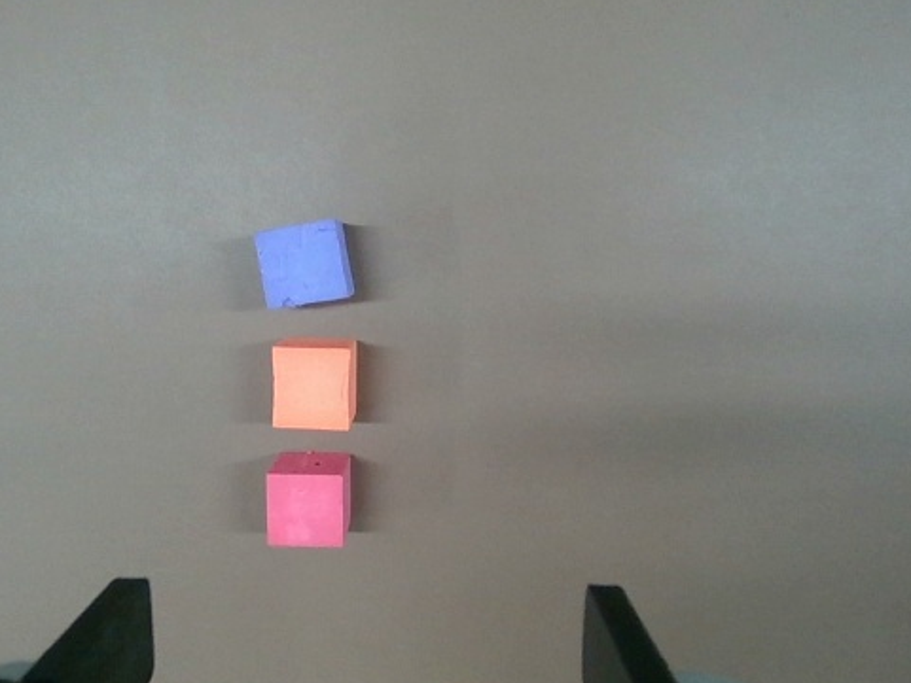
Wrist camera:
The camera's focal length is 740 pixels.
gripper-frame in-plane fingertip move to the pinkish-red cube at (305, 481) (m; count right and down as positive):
[-0.075, 0.076]
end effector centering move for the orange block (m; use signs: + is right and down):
[-0.066, -0.013]
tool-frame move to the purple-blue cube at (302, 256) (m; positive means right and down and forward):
[-0.074, -0.097, 0.389]
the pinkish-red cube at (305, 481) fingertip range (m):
0.413
